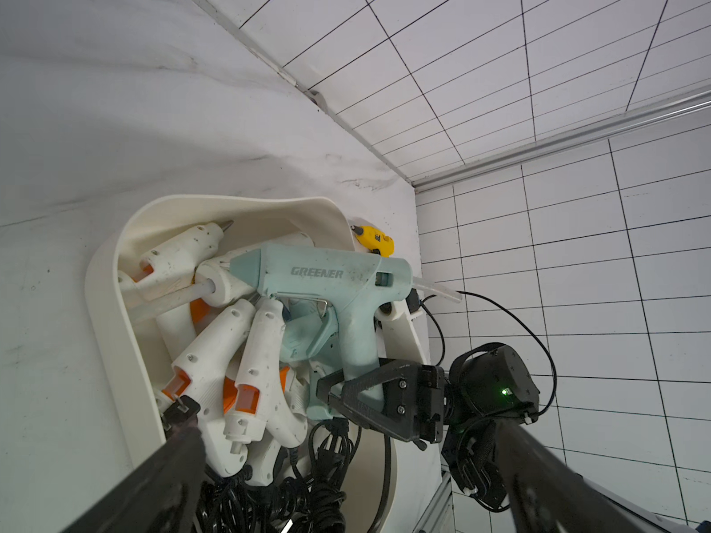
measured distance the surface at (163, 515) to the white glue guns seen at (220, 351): 0.158 m.
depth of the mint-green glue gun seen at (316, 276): 0.218 m.
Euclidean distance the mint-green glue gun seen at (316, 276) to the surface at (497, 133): 0.604 m.
